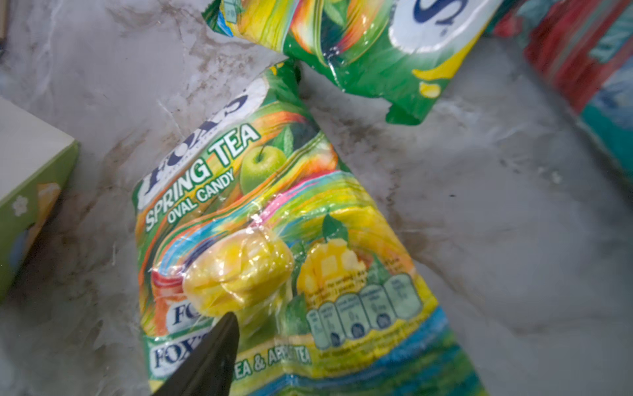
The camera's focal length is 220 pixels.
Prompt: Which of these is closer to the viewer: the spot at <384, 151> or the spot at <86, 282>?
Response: the spot at <384, 151>

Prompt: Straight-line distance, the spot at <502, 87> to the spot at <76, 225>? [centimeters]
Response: 31.6 cm

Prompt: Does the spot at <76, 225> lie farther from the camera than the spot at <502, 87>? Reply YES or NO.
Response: YES

